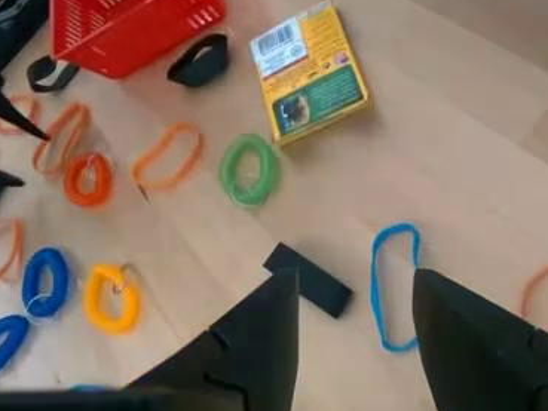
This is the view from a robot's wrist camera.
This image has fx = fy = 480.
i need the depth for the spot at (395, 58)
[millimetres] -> Looks like 323 mm.
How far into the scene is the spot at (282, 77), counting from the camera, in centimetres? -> Close to 35.1 cm.
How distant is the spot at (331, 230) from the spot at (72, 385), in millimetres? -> Around 222 mm, point to point.
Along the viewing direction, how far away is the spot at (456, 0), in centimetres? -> The spot at (456, 0) sits about 31.6 cm away.
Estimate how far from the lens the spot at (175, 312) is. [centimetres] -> Roughly 33.7 cm from the viewpoint.
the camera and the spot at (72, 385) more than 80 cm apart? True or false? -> False
